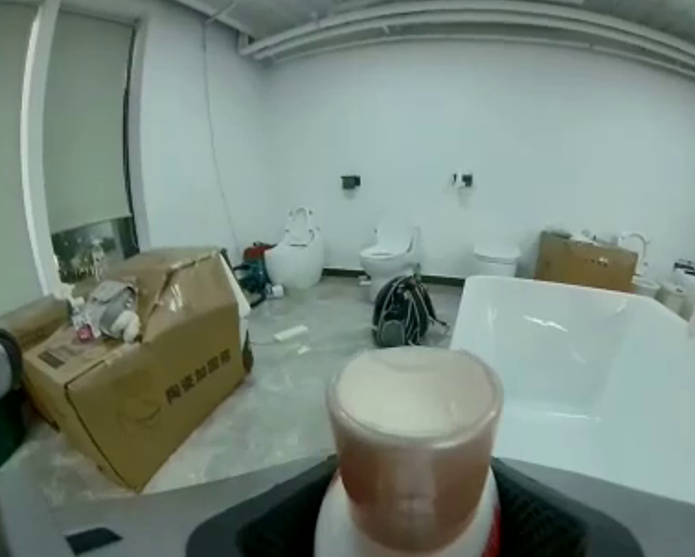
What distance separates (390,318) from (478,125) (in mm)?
1959

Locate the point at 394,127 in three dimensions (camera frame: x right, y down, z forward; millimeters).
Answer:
(387, -1437, 2509)

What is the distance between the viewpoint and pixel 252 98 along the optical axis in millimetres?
2820

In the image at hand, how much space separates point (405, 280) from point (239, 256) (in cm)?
206.1

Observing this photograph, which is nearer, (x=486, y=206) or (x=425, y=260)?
(x=486, y=206)

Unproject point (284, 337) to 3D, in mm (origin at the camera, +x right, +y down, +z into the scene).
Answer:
(-406, 360, 1747)

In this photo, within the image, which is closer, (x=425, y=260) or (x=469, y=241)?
(x=469, y=241)

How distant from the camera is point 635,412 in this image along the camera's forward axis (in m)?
0.499

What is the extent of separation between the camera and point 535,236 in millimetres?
2163

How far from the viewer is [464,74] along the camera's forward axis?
6.987 feet

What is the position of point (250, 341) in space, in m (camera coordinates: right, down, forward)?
(-0.619, 0.379, 1.744)

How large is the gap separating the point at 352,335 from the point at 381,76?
7.963 feet

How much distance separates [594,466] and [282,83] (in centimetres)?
389.0

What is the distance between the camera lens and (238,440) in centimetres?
97.1

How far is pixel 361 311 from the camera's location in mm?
2137

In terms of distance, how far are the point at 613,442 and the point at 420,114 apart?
277.3cm

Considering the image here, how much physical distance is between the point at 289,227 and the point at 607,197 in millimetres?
3024

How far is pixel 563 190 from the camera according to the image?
6.440 feet

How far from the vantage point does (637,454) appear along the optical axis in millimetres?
420

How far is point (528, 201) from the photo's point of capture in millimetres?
2132

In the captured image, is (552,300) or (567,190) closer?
(552,300)
